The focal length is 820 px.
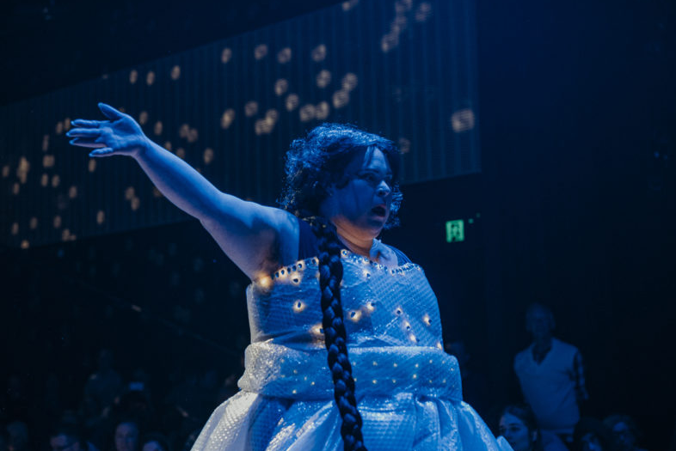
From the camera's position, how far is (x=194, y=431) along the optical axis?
14.3ft

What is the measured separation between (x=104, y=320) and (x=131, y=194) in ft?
3.59

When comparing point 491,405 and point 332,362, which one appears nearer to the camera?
point 332,362

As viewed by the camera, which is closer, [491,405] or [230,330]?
[491,405]

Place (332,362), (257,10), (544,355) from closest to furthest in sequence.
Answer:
(332,362) → (544,355) → (257,10)

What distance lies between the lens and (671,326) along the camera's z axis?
182 inches

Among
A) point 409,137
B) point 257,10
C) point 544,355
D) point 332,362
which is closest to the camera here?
point 332,362

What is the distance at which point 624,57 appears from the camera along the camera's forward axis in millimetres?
4892

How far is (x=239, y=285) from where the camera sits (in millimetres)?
6406

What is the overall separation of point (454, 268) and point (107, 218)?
9.80 ft

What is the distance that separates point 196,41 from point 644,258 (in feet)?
12.4

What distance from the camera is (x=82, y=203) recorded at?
6950mm

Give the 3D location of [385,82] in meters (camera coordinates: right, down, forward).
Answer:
(0.31, -0.95, 5.42)

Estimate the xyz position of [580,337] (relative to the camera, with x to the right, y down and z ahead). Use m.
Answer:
(1.44, 0.66, 4.91)

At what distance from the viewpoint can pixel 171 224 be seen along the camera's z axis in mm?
6572

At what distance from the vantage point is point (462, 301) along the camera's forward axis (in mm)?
5436

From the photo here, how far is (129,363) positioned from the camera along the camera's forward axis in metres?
6.81

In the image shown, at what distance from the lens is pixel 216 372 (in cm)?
576

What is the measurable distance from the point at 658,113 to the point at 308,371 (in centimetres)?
395

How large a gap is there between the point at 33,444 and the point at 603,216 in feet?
12.5

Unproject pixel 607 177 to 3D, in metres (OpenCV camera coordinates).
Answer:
(1.60, -0.29, 4.89)

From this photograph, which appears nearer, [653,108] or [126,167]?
[653,108]

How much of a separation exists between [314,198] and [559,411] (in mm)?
3027
